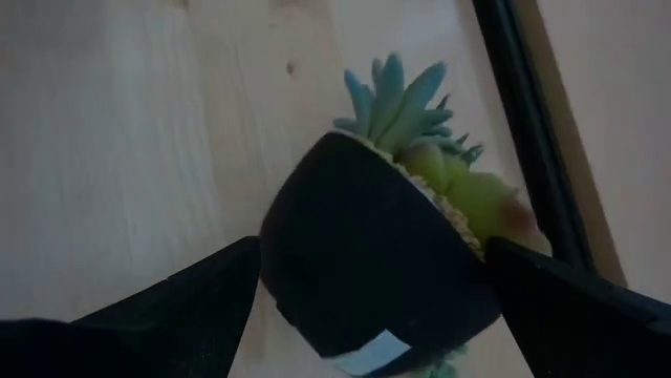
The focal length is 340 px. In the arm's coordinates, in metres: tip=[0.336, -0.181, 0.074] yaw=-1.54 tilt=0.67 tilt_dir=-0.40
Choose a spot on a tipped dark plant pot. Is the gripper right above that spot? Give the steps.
Tipped dark plant pot: at (366, 274)
Going straight down, the gripper lands at: (369, 248)
Error right in the picture ~ -0.004 m
Error up in the picture ~ -0.008 m
Picture right, in the arm's axes = (cos(yaw), sin(yaw)) = (cos(-1.54), sin(-1.54)) = (0.031, -1.000)
Picture up, in the arm's axes = (-sin(yaw), cos(yaw)) = (1.000, 0.031)
Move = error right * picture right + error up * picture up = -0.004 * (0.031, -1.000) + (-0.008) * (1.000, 0.031) = (-0.008, 0.004) m
New position = tip + move = (0.336, -0.181) + (-0.008, 0.004) = (0.328, -0.177) m
Length of the move = sqrt((-0.008)**2 + 0.004**2) = 0.009 m
Lined up (within 0.02 m)? 0.009 < 0.02, so yes
